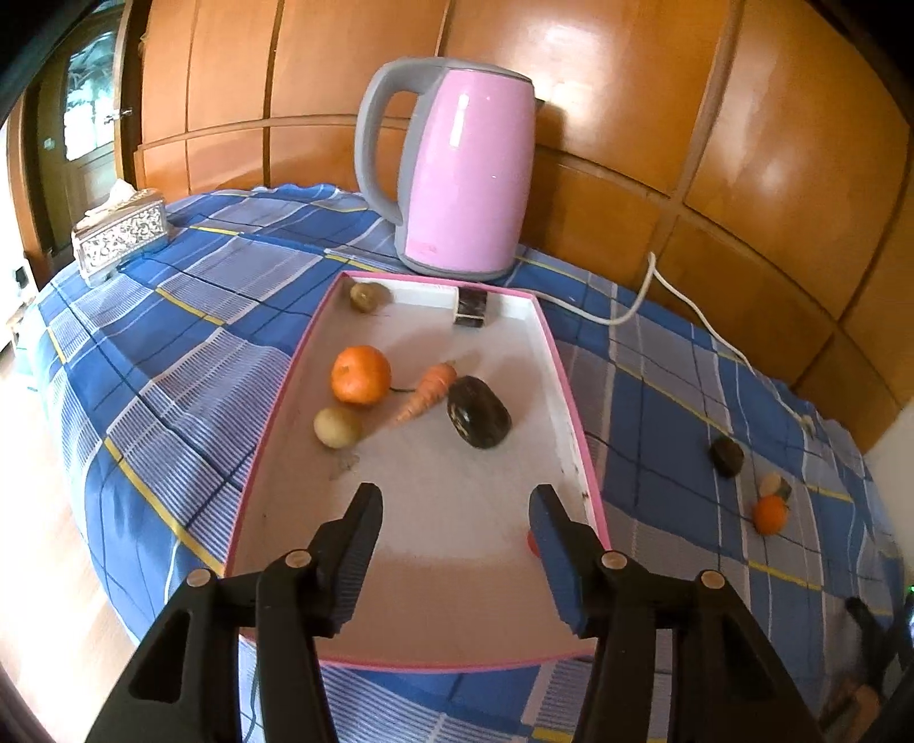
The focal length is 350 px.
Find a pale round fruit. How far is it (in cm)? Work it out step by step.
Pixel: (337, 426)
Edge pixels: (334, 407), (340, 449)
Size in pixels = sqrt((340 - 334)**2 + (449 - 407)**2) = 42 px
True size ~ 2.5 cm
Depth = focal length * true size / size in pixels = 350 * 2.5 / 42 = 20.8 cm
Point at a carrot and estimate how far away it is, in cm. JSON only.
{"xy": [428, 390], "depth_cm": 23.5}
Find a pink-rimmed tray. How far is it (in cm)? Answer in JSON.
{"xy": [533, 400], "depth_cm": 26.3}
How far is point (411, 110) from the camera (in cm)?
41.1
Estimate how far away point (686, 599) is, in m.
0.06
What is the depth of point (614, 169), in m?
0.38
